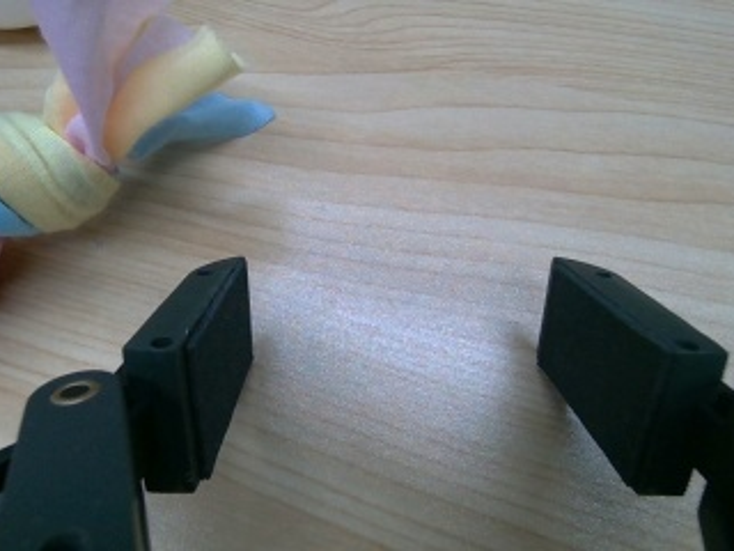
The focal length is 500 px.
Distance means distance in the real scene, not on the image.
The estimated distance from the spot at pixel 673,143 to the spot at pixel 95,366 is 15.6 centimetres.
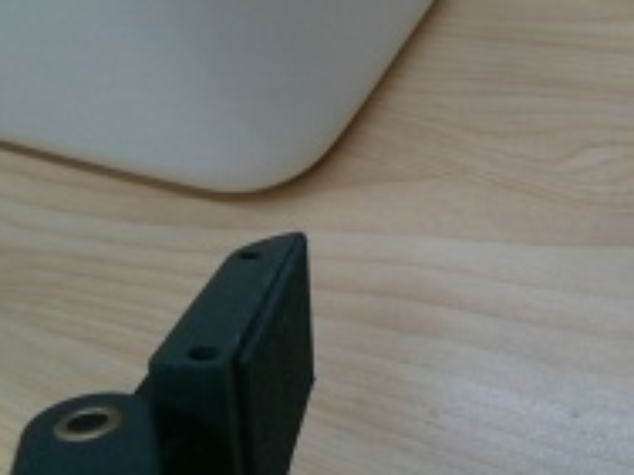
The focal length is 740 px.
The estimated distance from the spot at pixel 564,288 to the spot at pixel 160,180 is 13.4 centimetres.
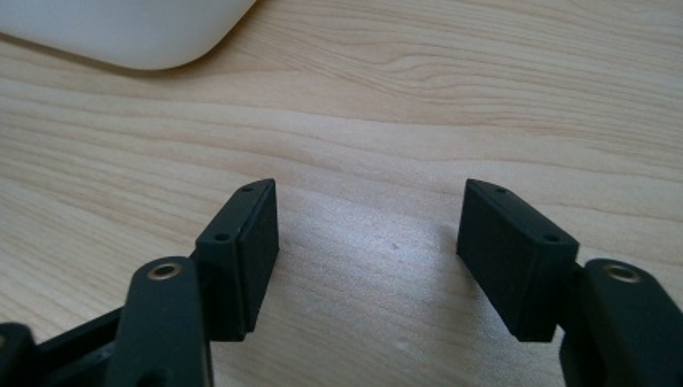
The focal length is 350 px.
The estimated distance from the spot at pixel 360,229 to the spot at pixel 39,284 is 9.7 centimetres.
